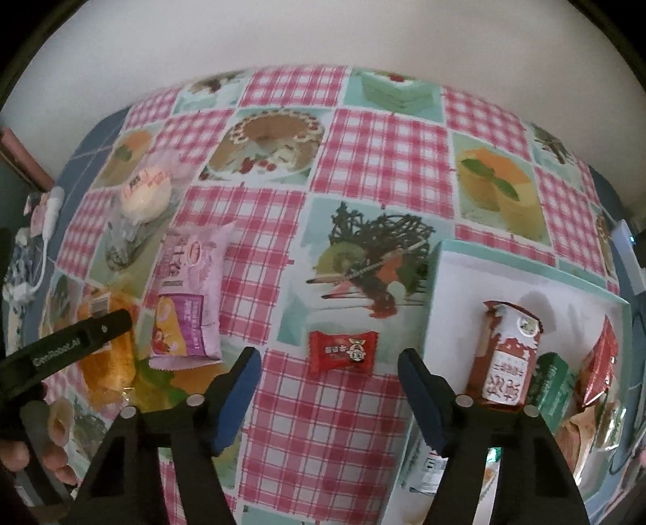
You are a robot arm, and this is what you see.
distance from camera to the small red candy seen at 343,351? I need it in cm. Roughly is fine.
Answer: 14
Check if pixel 241,108 is closer to camera than the white tray seen at 456,299.
Answer: no
Estimate depth: the pink packet seen at 190,299. I need it in cm. Roughly is fine.
Answer: 14
The small red candy seen at 343,351 to the white tray seen at 456,299, how far? I need it in cm. Roughly is fine.
Answer: 9
Is pixel 514,392 further back in the scene than pixel 140,366?
Answer: no
Please tell me the depth of pixel 246,282 as seen from the camera. I need it in cm. Roughly is fine.
Answer: 17
What's the distance to pixel 296,220 from the camera position? I need it in cm. Roughly is fine.
Answer: 19
